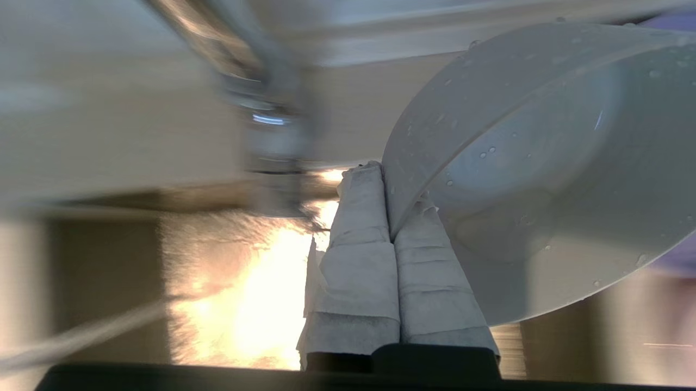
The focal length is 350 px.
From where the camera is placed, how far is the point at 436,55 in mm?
352

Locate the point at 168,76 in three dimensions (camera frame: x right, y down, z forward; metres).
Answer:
(-0.168, -0.112, 0.324)

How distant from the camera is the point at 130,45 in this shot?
0.961 ft

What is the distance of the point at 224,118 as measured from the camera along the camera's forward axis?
13.14 inches

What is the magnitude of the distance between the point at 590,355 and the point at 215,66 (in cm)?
45.9

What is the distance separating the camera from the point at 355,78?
13.48 inches

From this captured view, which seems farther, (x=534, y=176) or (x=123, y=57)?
(x=123, y=57)

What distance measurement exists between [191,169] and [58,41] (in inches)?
5.49

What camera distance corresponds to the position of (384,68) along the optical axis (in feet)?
1.129

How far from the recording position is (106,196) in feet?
1.131

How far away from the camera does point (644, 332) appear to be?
322mm

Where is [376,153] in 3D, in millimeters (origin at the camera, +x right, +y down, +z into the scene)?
(26, -43, 345)

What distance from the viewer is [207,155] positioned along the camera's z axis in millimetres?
333

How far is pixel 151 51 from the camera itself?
30.1cm

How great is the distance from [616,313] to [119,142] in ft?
1.650

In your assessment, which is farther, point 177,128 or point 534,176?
point 177,128

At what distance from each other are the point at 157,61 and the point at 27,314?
0.263m

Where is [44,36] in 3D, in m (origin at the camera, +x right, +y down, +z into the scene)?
(-0.237, -0.125, 0.270)

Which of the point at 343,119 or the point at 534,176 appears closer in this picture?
the point at 534,176

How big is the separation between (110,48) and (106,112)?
0.221 feet

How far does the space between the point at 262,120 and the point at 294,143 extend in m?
0.036
